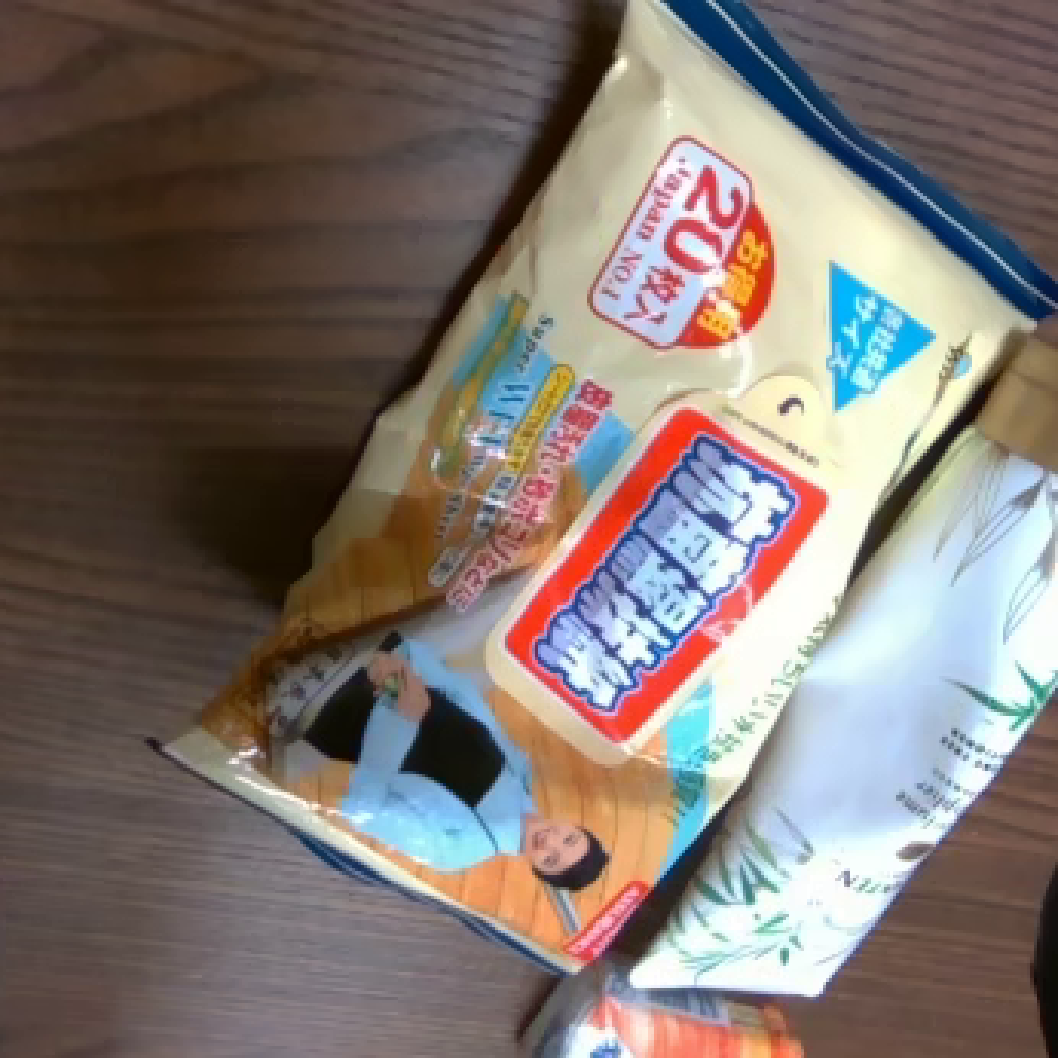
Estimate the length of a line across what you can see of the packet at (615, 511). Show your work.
Physical span ≈ 19.8 cm
Endpoints: (374, 880), (861, 135)
Span in the image = √((861 - 374)² + (880 - 135)²) = 890 px
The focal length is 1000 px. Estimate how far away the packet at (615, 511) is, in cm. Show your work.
Depth = focal length × physical span / span in the image = 1000 × 19.8 / 890 = 22.2 cm
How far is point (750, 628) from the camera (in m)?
0.231
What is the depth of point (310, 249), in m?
0.233
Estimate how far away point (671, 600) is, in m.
0.233
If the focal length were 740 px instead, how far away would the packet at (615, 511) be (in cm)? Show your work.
Depth = focal length × physical span / span in the image = 740 × 19.8 / 890 = 16.5 cm
